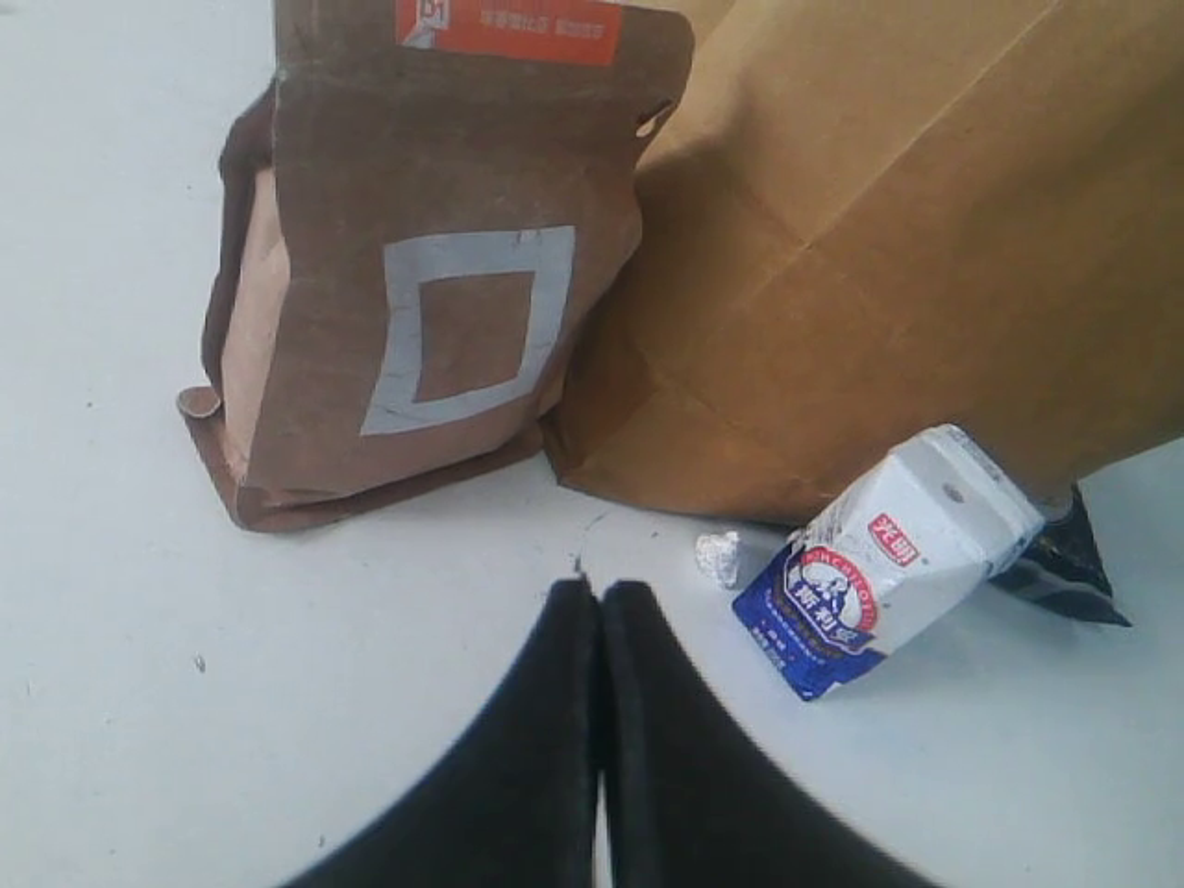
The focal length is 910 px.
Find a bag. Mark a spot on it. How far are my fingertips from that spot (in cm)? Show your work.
Where the fingertips would meet: pixel (601, 645), depth ≈ 12.0 cm
Bag: pixel (430, 217), depth ≈ 23.0 cm
Ahead = object depth - fingertip depth = 23.0 - 12.0 = 11.0 cm
Right of the fingertips ≈ -4.2 cm
Down from the fingertips ≈ -7.9 cm
Straight-line distance = √(ahead² + right² + down²) = √(11.0² + (-4.2)² + (-7.9)²) = 14.2 cm
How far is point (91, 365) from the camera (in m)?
0.295
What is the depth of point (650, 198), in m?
0.292
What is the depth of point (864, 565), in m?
0.291
